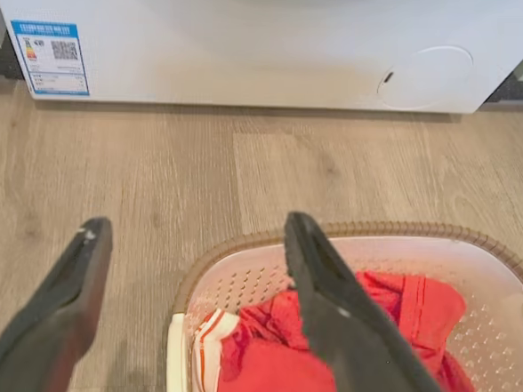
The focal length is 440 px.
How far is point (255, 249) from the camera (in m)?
0.35
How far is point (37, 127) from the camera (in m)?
0.57
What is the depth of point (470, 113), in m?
0.66
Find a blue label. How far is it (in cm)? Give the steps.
Location: (52, 57)
Endpoints: (23, 63), (81, 52)
Apparent size = sqrt((81 - 23)^2 + (63 - 52)^2) = 59 px
True size: about 7.0 cm
Distance = focal length * true size / apparent size = 440 * 7.0 / 59 = 52.2 cm
